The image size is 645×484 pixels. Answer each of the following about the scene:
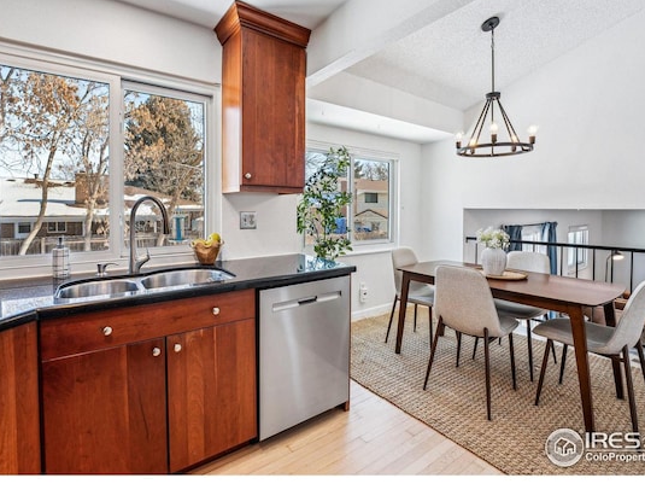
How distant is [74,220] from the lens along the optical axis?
195 cm

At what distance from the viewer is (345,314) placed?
211cm

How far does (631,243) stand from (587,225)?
0.84 meters

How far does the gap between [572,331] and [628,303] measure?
0.31m

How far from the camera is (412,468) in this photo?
5.81 ft

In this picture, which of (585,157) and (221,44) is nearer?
(221,44)

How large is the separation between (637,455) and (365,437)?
1357 millimetres

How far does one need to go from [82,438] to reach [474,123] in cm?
463

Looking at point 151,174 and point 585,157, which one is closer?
point 151,174

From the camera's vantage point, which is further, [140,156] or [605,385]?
[605,385]

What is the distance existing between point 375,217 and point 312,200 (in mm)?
1233

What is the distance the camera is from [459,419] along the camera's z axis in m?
2.18

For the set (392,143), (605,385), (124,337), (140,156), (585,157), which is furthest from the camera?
(392,143)

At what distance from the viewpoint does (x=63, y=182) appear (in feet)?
6.25

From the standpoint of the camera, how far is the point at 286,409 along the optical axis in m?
1.90

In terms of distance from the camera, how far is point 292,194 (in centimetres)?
269

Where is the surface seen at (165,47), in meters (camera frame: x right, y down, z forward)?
(-0.97, -1.20, 2.10)

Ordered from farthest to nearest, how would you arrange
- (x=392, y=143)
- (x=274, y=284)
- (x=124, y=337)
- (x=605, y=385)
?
(x=392, y=143) > (x=605, y=385) > (x=274, y=284) > (x=124, y=337)

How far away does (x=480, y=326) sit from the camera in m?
2.32

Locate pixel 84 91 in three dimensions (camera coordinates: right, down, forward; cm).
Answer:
(-136, -86, 194)

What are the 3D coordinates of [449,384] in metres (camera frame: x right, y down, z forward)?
(0.90, 1.01, 2.61)

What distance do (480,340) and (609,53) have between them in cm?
304

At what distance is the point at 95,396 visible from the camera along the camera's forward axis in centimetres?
134
